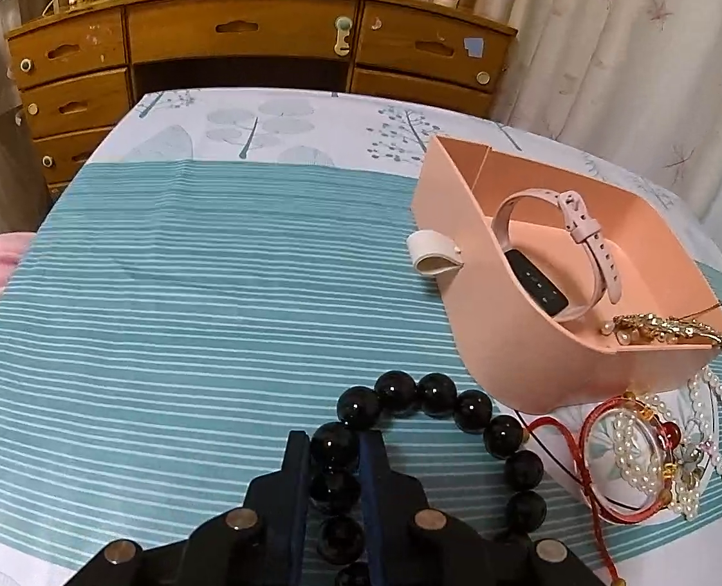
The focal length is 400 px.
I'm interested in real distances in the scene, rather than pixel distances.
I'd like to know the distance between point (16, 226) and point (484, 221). 122.6 cm
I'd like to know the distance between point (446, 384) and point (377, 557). 8.2 cm
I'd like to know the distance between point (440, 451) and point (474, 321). 5.2 cm
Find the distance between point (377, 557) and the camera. 6.4 cm
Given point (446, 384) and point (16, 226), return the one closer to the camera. Point (446, 384)
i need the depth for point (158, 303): 15.4 cm
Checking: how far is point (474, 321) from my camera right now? 15.2 cm
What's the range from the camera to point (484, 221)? 14.5 cm
